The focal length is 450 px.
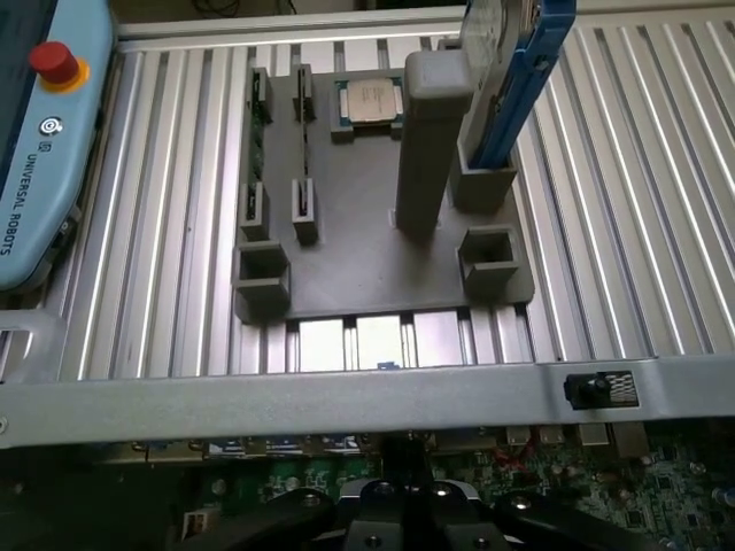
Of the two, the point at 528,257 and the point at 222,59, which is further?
the point at 222,59

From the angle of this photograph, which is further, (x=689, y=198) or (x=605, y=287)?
(x=689, y=198)

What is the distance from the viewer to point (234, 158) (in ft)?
1.202

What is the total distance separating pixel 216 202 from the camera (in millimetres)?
351

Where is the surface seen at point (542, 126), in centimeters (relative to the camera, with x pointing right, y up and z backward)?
(14.7, 12.8, -37.4)

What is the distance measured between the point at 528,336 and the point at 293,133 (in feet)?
0.787

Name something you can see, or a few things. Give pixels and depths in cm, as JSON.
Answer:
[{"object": "green board", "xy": [541, 464], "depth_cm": 25.3}, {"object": "grey fixture tray", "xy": [379, 247], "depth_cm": 32.9}, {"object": "teach pendant", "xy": [36, 149], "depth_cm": 33.3}]

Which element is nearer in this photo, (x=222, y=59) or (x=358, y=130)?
(x=358, y=130)

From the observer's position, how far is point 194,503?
0.252 metres

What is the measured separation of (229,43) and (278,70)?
61mm

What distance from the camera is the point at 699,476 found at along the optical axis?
0.250m

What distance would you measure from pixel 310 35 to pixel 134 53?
0.164m

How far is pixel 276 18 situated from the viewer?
1.408 ft

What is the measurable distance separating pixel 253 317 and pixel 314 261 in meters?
0.058

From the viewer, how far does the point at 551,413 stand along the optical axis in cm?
12.1

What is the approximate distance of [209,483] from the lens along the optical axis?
0.256m

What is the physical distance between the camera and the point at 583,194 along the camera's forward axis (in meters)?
0.347

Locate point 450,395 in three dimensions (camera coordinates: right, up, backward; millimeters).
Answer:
(23, -31, -123)
